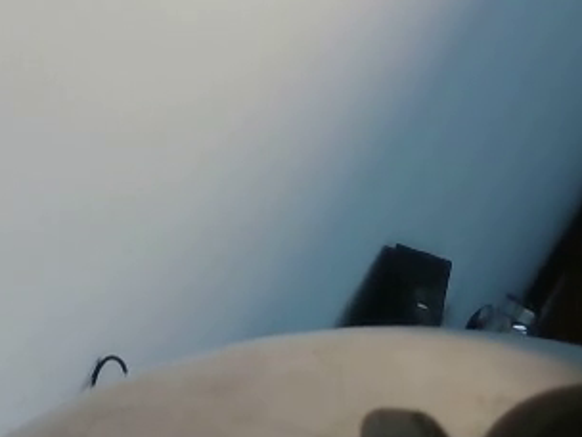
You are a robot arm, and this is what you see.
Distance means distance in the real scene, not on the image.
Q1. Measure the spot at (41, 85) to the spot at (460, 169), straight line.
A1. 59.0 cm.

Q2. Where along the depth axis is the spot at (575, 100), counting from the camera?
A2. 122.4 cm.

Q3. The spot at (393, 58) further away than the spot at (35, 140)?
A3. Yes.

Q4. What's the spatial distance between the spot at (575, 100) and the spot at (471, 190)?
A4. 16.8 cm.

